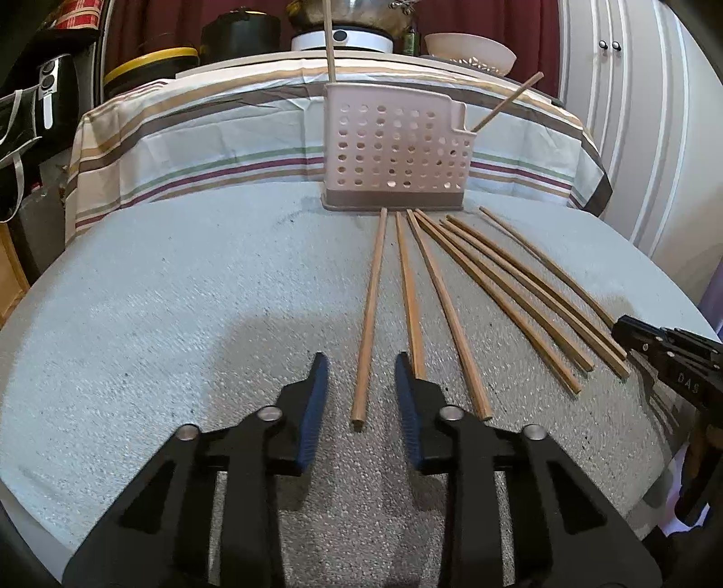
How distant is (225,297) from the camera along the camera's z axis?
0.586 feet

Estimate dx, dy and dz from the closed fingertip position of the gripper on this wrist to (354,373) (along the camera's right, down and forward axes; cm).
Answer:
(-0.3, 0.7, 0.8)

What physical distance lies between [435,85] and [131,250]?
1.755 ft

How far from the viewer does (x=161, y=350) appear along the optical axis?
0.136 meters

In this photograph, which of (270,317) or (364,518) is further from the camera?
(270,317)

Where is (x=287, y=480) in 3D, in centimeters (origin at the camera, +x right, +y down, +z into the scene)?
(-3.1, 7.7, 9.3)

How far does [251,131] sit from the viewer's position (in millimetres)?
415

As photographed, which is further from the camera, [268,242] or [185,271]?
[268,242]

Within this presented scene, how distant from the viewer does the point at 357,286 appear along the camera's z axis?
196 millimetres

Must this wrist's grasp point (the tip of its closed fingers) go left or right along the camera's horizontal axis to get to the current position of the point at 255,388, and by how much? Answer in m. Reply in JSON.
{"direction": "left", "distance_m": 0.052}

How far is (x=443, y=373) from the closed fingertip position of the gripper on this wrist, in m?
0.047

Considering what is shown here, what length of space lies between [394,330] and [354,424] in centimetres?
6.5

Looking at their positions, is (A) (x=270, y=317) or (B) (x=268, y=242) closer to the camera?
(A) (x=270, y=317)

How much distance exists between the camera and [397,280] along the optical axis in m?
0.205

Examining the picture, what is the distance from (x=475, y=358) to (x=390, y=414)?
0.203ft

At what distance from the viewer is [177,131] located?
1.256 ft

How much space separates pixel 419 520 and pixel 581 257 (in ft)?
1.132

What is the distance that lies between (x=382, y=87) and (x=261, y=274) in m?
0.220

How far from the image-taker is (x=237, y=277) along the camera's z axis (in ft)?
0.651

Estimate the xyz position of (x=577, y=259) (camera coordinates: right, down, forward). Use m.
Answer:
(0.263, -0.040, 0.263)

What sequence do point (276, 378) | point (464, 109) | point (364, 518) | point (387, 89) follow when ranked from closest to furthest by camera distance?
point (364, 518) < point (276, 378) < point (387, 89) < point (464, 109)

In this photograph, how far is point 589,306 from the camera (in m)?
0.192

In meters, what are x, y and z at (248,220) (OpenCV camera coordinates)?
(-0.123, -0.078, 0.280)

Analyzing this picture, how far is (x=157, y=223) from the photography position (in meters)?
0.285

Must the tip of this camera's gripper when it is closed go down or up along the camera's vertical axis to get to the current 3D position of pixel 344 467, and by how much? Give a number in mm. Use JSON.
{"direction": "down", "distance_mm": 38}

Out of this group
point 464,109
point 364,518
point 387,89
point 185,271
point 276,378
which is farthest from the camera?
point 464,109

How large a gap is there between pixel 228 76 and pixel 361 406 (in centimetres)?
55.6
